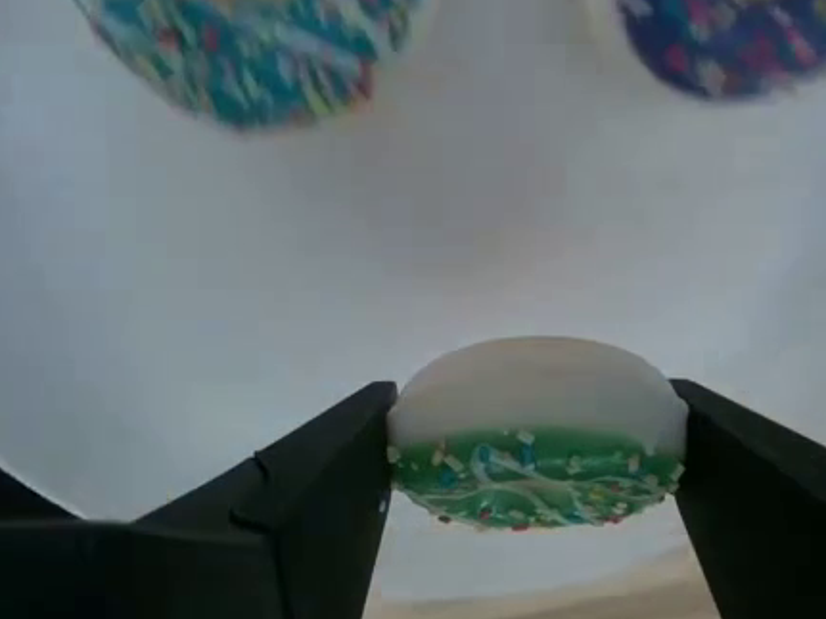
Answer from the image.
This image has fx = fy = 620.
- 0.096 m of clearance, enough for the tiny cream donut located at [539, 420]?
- Yes
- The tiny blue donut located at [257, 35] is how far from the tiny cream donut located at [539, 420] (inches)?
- Around 2.5 in, point to point.
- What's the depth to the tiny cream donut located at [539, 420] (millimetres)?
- I'd estimate 81 mm.
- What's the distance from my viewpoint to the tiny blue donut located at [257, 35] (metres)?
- 0.083 m from the camera.
